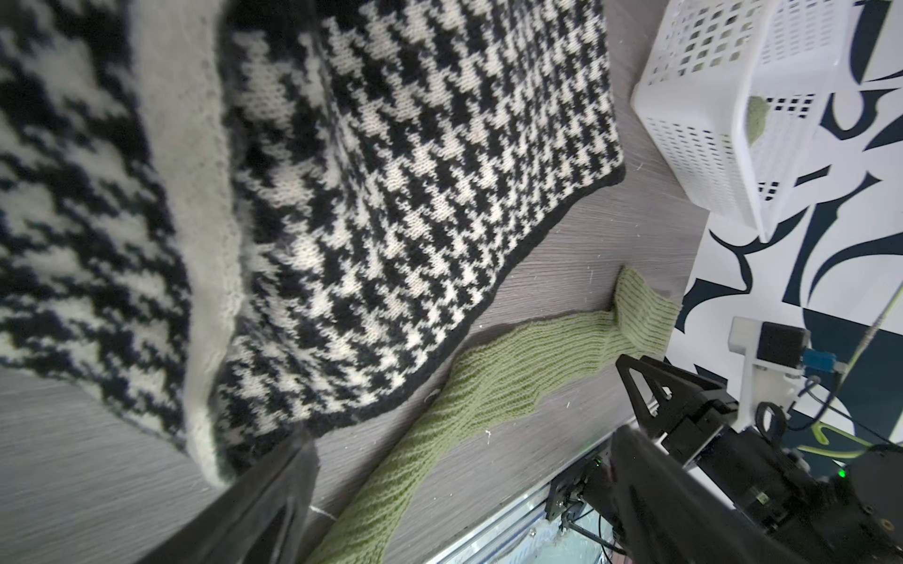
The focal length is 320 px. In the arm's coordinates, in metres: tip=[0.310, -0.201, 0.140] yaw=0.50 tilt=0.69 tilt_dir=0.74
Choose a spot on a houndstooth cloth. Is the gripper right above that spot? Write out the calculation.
Houndstooth cloth: at (396, 136)
Going straight down, the gripper lands at: (355, 339)
Gap right in the picture ~ 0.034 m
Gap up in the picture ~ 0.090 m
Picture right, in the arm's axes = (cos(yaw), sin(yaw)) = (cos(0.50), sin(0.50)) = (0.878, 0.479)
Picture up, in the arm's axes = (-sin(yaw), cos(yaw)) = (-0.479, 0.878)
Move = gap right * picture right + gap up * picture up = 0.034 * (0.878, 0.479) + 0.090 * (-0.479, 0.878) = (-0.013, 0.095) m
Target = tip + move = (0.310, -0.201) + (-0.013, 0.095) = (0.297, -0.106) m
Length of the move = sqrt((-0.013)**2 + 0.095**2) = 0.096 m
Lined up (within 0.02 m)? 0.096 >= 0.02, so no
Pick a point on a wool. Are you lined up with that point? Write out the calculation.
Wool: at (503, 374)
Going straight down, the gripper lands at: (355, 339)
Gap right in the picture ~ 0.147 m
Gap up in the picture ~ -0.103 m
Picture right, in the arm's axes = (cos(yaw), sin(yaw)) = (cos(0.50), sin(0.50)) = (0.878, 0.479)
Picture up, in the arm's axes = (-sin(yaw), cos(yaw)) = (-0.479, 0.878)
Move = gap right * picture right + gap up * picture up = 0.147 * (0.878, 0.479) + (-0.103) * (-0.479, 0.878) = (0.178, -0.020) m
Target = tip + move = (0.310, -0.201) + (0.178, -0.020) = (0.488, -0.221) m
Length of the move = sqrt(0.178**2 + (-0.020)**2) = 0.179 m
Lined up (within 0.02 m)? 0.179 >= 0.02, so no
